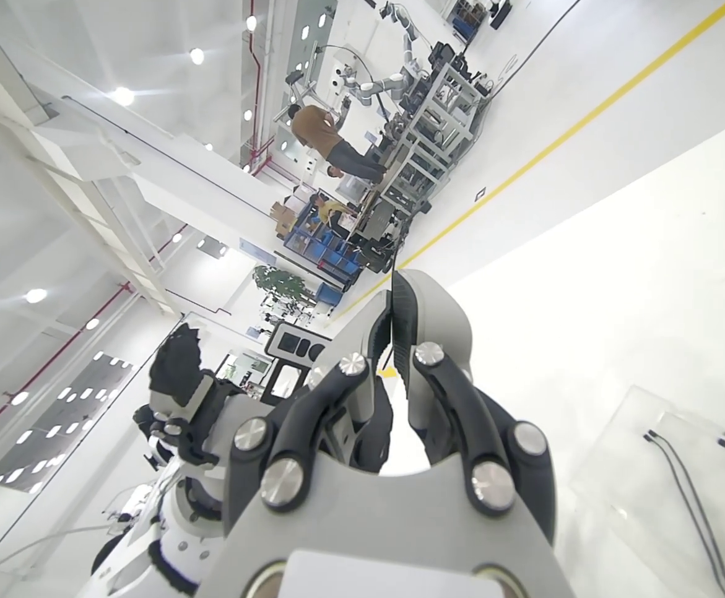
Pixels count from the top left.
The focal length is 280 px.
[request] The spot at pixel [463, 241]: how much farther than the spot at pixel [174, 487], in metres?
[reply] Approximately 1.98 meters.
[request] The spot at pixel [67, 322]: how much farther than the spot at pixel [76, 60], in metres?
[reply] Approximately 1.73 meters.
[request] The spot at pixel [317, 131]: how much farther than the spot at pixel [537, 137], in metres?
[reply] Approximately 1.40 meters.
[request] Camera-to-spot at pixel [324, 228] range, in metres?
[reply] Approximately 4.77 meters.
[request] How far would I have to move to get from the spot at pixel [324, 228] to the spot at pixel [76, 60] in a straight line, in metres?
[reply] Approximately 3.63 meters.
[request] Estimate the true distance between the spot at pixel [317, 131] and the spot at pixel [463, 241]. (Unit: metres)
[reply] Approximately 2.38 meters.
